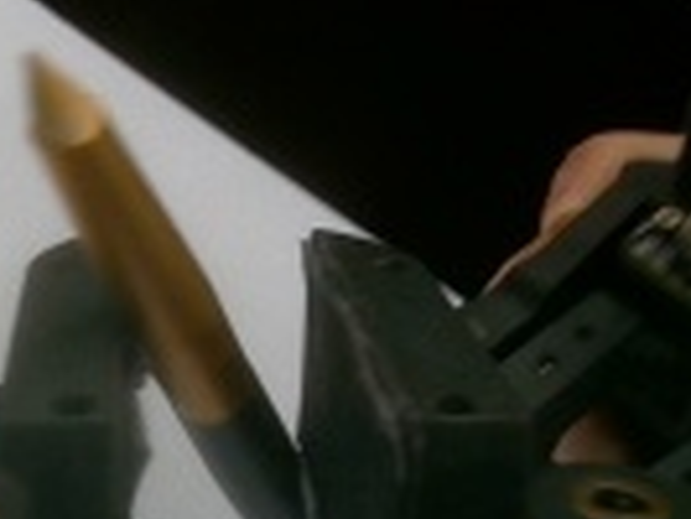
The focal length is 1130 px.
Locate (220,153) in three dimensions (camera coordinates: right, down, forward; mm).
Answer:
(-56, -47, 496)

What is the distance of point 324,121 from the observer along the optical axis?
121.5cm

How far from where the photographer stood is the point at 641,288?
21.5cm

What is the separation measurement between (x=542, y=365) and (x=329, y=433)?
0.379ft

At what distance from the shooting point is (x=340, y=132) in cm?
121.7

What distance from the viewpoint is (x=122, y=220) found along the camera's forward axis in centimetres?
8.7

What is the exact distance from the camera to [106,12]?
1.21 metres

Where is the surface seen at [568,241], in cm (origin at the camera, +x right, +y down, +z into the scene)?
(3.9, -0.3, 21.9)

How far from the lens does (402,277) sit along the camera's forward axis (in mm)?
100

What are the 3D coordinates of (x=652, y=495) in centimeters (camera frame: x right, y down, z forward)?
(1.9, 1.5, 7.7)

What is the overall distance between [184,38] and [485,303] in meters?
1.04

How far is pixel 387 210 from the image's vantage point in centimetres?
124.2

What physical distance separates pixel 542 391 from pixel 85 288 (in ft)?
0.40

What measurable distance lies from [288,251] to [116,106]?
0.10 meters

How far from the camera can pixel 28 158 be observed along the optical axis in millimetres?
399

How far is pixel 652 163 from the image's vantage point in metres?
0.23
